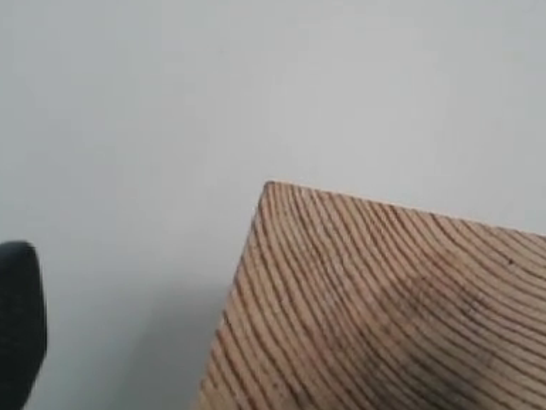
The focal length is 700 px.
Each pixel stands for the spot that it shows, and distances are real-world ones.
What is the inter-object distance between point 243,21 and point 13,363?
21.3 centimetres

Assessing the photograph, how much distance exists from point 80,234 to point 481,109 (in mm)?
160

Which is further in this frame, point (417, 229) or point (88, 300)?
point (88, 300)

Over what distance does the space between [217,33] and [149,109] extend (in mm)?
47

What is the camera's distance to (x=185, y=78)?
0.288 metres

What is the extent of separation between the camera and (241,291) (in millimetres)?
161

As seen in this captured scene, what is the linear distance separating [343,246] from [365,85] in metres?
0.133

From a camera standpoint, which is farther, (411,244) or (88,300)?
(88,300)

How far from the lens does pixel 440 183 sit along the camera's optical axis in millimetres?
260

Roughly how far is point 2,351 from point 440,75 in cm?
21.5

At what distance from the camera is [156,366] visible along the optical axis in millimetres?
238

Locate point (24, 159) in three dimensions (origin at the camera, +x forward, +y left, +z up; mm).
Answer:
(274, 94, 18)

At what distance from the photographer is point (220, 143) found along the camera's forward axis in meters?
0.273

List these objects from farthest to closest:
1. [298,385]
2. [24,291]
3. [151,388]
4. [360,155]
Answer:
[360,155] > [151,388] > [298,385] > [24,291]

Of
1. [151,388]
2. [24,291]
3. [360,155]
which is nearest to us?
[24,291]

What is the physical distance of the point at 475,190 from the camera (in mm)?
258

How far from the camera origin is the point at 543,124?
0.878 feet

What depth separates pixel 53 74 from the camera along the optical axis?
0.292 meters

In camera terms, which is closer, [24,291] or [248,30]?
[24,291]

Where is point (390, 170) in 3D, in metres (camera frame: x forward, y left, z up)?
(0.264, -0.045, 0.013)

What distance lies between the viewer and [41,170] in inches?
10.71

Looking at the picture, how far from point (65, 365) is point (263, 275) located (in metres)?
0.106

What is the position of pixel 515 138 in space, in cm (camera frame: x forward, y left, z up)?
(26.6, -9.4, 2.6)
